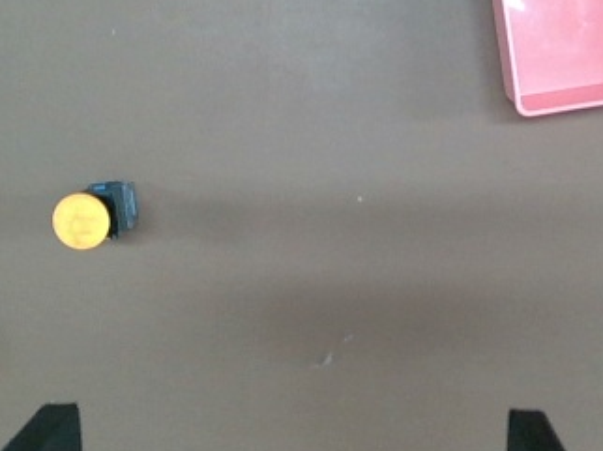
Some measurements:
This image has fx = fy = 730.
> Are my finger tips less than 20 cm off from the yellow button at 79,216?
Nope.
